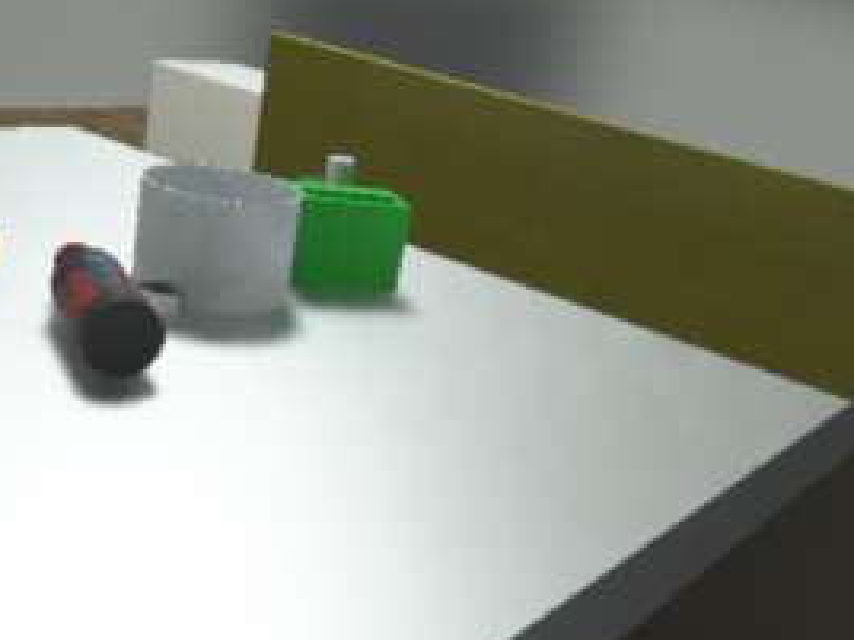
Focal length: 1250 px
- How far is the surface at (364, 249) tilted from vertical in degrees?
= 0
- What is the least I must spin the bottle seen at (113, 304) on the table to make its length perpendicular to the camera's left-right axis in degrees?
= 28
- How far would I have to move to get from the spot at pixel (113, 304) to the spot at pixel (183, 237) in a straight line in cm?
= 16.6
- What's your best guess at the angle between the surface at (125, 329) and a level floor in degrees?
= 90
